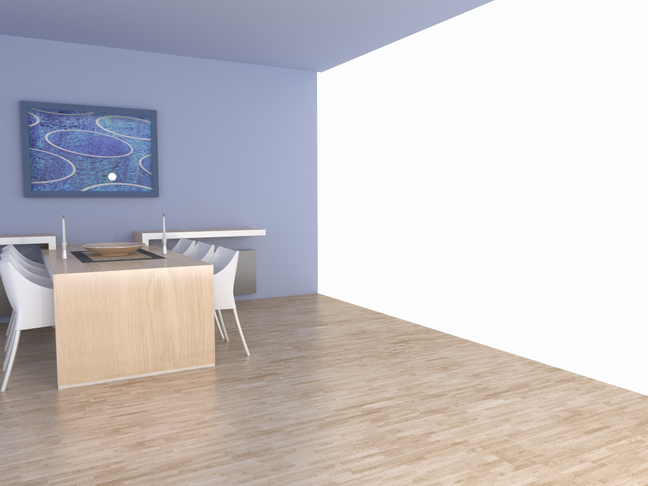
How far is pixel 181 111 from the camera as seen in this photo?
603 centimetres

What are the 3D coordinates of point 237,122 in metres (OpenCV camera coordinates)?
(-0.98, -1.36, 6.34)

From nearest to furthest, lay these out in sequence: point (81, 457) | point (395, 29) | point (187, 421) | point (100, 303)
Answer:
1. point (81, 457)
2. point (187, 421)
3. point (100, 303)
4. point (395, 29)

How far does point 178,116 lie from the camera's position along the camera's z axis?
6.02 m

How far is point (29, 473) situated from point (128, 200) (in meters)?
3.79

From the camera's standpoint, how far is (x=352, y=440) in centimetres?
273

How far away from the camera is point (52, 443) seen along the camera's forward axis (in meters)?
2.71

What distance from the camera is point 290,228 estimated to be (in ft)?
22.1

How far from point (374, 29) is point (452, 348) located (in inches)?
114

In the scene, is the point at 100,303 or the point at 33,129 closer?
the point at 100,303

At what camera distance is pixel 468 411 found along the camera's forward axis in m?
3.10

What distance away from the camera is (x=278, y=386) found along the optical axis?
3.51m

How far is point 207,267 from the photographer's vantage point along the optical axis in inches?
153

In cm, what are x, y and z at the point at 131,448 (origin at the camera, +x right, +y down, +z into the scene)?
(-91, 97, 265)

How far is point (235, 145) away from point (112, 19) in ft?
6.38

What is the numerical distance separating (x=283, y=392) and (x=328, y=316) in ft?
7.21

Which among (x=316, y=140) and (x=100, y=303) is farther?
(x=316, y=140)

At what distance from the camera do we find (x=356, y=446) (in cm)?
266

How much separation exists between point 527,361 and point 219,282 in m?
2.30

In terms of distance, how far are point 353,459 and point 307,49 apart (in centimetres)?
438

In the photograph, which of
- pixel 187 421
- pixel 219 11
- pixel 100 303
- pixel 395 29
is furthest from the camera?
pixel 395 29

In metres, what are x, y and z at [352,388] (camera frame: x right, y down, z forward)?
(0.17, 0.90, 3.48)

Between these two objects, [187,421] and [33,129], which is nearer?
[187,421]
